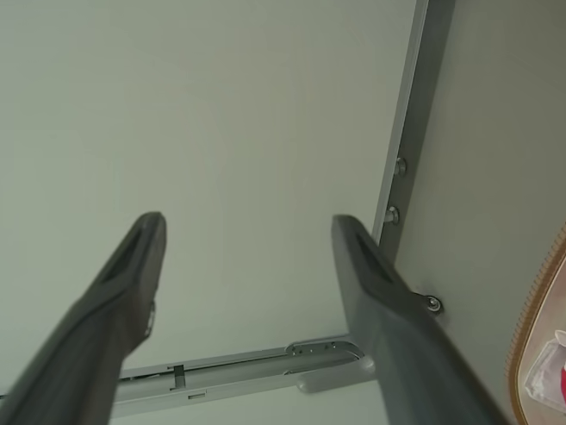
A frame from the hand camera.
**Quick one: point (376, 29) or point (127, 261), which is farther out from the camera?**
Point (376, 29).

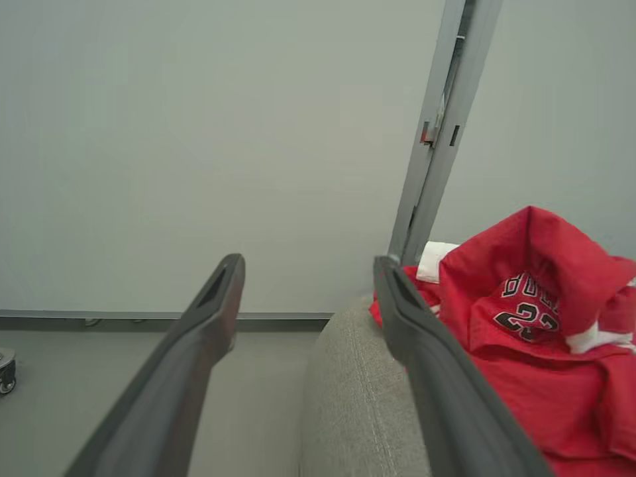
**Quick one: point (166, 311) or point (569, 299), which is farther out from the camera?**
Point (166, 311).

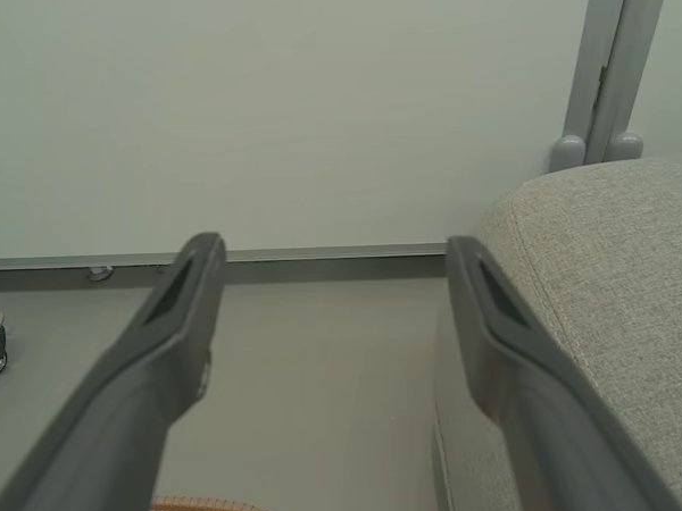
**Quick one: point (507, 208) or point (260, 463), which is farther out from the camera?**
Point (260, 463).

